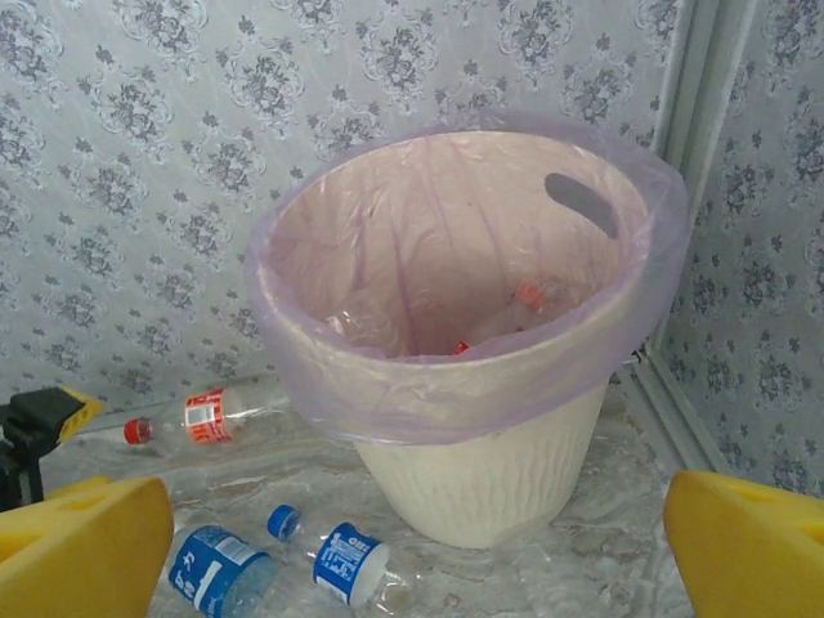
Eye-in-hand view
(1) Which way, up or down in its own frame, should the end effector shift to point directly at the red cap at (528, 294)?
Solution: Down.
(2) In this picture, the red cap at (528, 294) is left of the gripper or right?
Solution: Right.
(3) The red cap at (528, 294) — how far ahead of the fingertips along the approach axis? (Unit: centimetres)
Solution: Approx. 37.3 centimetres.
